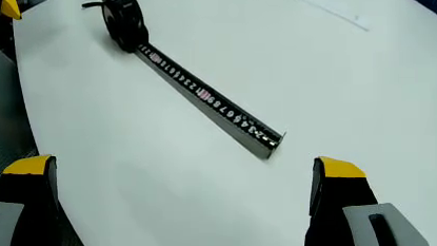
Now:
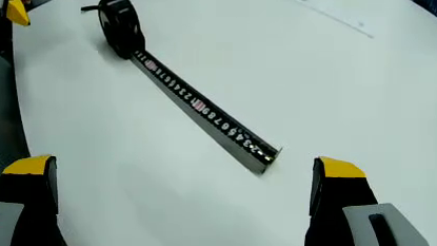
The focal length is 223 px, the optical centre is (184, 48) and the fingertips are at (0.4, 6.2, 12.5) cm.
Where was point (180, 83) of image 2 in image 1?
[185, 74]
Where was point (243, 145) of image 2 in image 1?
[248, 131]
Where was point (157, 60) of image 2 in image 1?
[161, 53]
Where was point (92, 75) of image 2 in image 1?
[93, 69]
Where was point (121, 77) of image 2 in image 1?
[124, 70]
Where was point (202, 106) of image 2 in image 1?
[207, 95]
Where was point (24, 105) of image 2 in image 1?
[28, 101]
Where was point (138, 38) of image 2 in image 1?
[142, 32]
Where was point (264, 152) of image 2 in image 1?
[269, 137]
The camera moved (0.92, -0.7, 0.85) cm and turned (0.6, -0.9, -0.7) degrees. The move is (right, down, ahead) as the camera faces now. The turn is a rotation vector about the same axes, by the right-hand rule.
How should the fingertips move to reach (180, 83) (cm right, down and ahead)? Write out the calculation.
In image 1: (185, 74)
Lens distortion: small
Without the rotation = (185, 74) rotated by (-0.6, 0.9, 0.7) degrees = (188, 76)
Shift in x = 188 − 180 = 8 px, too small to triangulate
Estimated depth ≈ 27.0 cm
Right of the camera = (x − centre x) × depth / focal length = (180 − 184) × 27.0 / 223 = -0.5 cm
Down from the camera = (y − centre y) × depth / focal length = (83 − 48) × 27.0 / 223 = 4.2 cm
Offset = (right, down, depth) − fingertips = (-0.5, 4.2, 27.0) − (0.4, 6.2, 12.5) = (-0.9, -2.0, 14.5) cm
Between the fingers? no
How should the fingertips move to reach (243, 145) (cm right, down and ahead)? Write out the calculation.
In image 1: (248, 131)
Lens distortion: too large to triangulate
Estimated depth ≈ 19.7 cm
Right of the camera ≈ 5.7 cm
Down from the camera ≈ 9.3 cm
Offset = (right, down, depth) − fingertips = (5.7, 9.3, 19.7) − (0.4, 6.2, 12.5) = (5.3, 3.1, 7.2) cm
Between the fingers? no
